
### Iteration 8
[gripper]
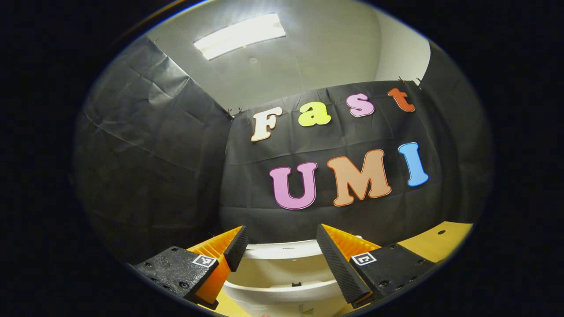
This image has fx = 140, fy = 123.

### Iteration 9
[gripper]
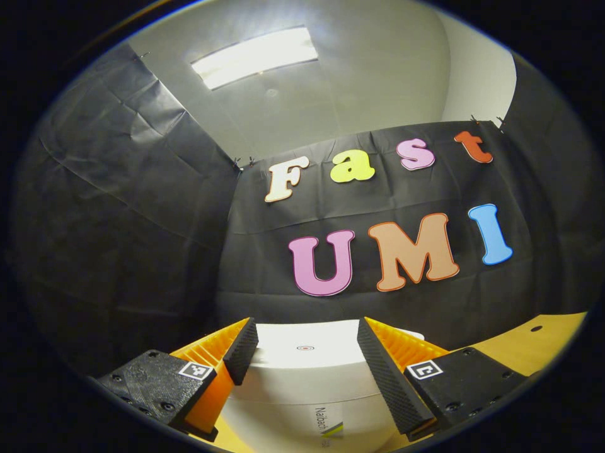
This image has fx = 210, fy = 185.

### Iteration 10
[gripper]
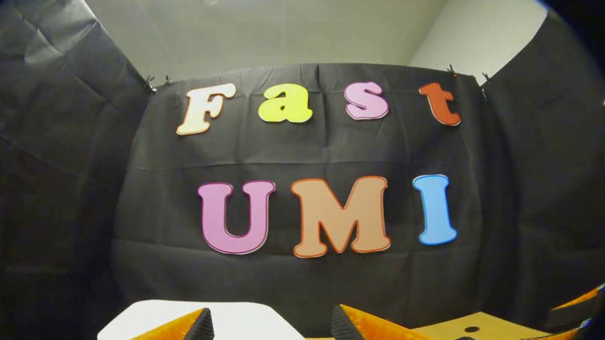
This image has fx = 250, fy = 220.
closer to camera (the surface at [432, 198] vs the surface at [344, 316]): surface at [344, 316]
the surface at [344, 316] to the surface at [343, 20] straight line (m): 2.367
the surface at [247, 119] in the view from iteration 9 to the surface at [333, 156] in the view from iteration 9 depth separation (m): 0.838
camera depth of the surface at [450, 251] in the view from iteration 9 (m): 0.559
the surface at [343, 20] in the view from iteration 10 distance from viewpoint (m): 1.768
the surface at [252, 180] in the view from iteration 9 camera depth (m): 1.196
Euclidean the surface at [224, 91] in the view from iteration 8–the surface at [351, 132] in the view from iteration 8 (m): 2.090
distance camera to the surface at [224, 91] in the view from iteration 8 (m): 1.890
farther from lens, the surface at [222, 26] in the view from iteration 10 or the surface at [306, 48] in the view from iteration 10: surface at [306, 48] in the view from iteration 10
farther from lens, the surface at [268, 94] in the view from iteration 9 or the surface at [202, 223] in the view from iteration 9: surface at [268, 94] in the view from iteration 9
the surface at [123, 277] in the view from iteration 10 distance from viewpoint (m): 0.683
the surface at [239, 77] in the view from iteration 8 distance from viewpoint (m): 1.701
